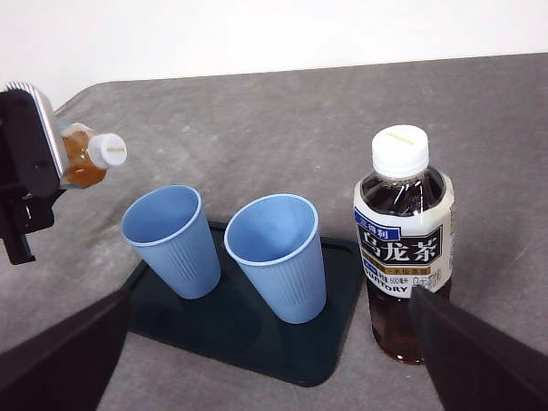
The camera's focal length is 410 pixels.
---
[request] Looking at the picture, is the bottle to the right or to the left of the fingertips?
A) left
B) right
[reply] B) right
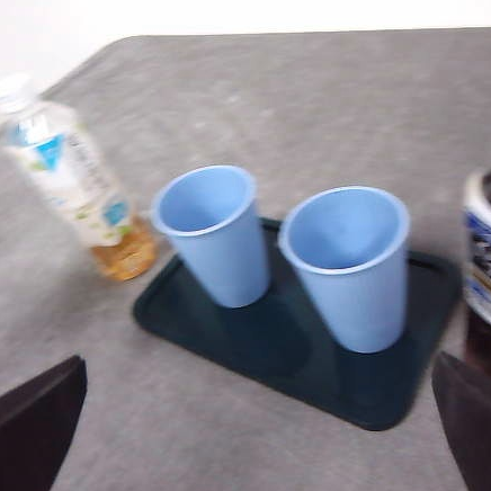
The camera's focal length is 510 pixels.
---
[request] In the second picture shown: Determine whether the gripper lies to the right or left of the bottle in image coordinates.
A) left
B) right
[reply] B) right
